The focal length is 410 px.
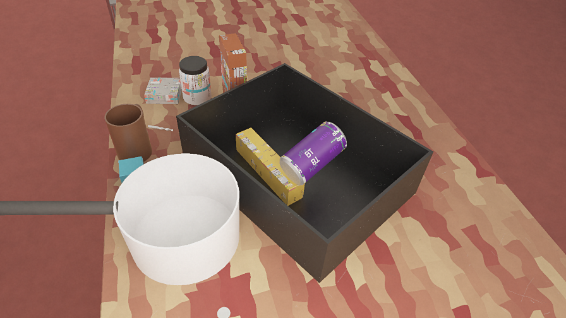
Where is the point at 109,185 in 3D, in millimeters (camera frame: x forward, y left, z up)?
(820, 351, -54)

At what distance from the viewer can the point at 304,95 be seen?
94.9 centimetres

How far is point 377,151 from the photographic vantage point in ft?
2.82

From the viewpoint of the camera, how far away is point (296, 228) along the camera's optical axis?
2.145 feet

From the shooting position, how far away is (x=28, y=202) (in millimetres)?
612

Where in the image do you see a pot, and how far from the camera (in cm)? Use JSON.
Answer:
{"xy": [166, 216], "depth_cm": 76.8}

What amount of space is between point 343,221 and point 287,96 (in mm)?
366

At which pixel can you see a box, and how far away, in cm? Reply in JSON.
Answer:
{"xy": [232, 61], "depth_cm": 88.8}

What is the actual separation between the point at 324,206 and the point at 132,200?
0.36 m

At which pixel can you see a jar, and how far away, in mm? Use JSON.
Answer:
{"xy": [194, 80], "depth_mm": 958}

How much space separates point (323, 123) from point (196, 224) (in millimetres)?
306

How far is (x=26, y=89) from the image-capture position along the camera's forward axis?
7.446 feet

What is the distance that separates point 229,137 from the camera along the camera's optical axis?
93.5 centimetres

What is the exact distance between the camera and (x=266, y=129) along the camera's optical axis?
0.96 meters

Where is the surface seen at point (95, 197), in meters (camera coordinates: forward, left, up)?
(1.755, 0.812, -0.168)

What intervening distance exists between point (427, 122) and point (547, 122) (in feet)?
5.58

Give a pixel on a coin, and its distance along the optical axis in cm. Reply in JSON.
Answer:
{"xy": [223, 313], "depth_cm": 64.3}

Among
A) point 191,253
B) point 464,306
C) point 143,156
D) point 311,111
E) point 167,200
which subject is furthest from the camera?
point 311,111

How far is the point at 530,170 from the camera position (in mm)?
1999

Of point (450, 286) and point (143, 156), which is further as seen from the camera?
point (143, 156)

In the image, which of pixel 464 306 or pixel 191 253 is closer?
pixel 191 253
